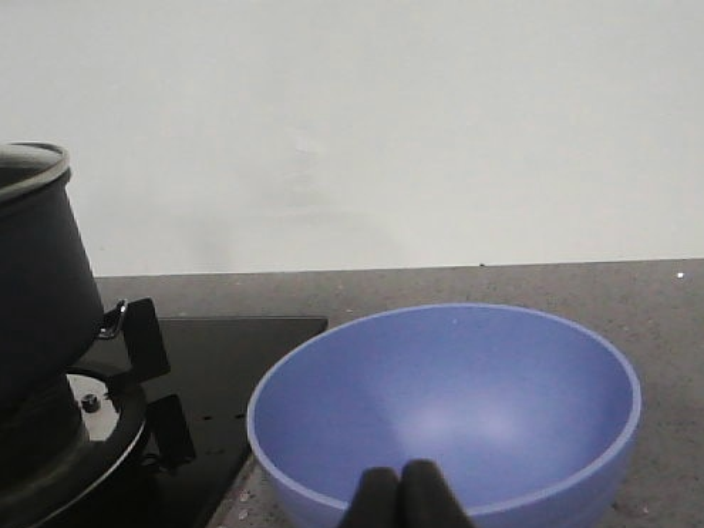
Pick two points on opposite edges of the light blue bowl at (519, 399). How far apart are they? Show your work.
Real size ≈ 13.9 cm
Edge pixels: (249, 404), (625, 457)
Size in the image = √((625 - 249)² + (457 - 404)²) = 380 px
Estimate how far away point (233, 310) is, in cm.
53.9
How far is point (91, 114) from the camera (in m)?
0.571
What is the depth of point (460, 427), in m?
0.339
